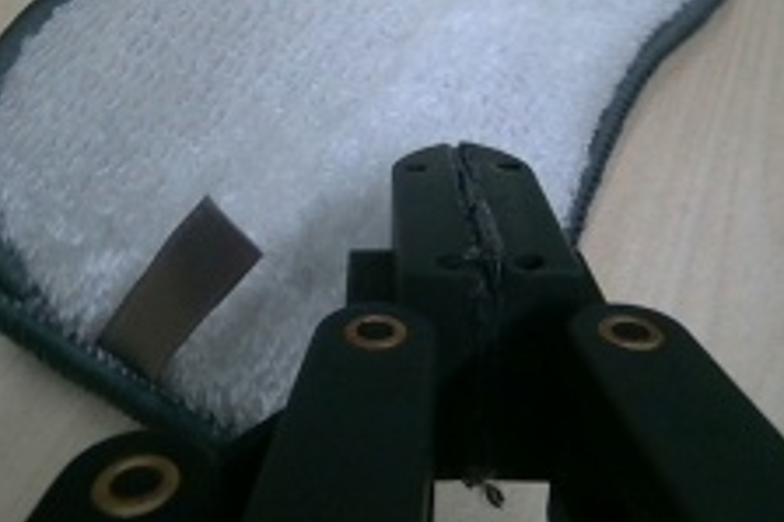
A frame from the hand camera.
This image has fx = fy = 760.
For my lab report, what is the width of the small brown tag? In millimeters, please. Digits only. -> 11
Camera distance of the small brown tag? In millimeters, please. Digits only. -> 122
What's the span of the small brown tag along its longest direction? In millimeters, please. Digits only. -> 26
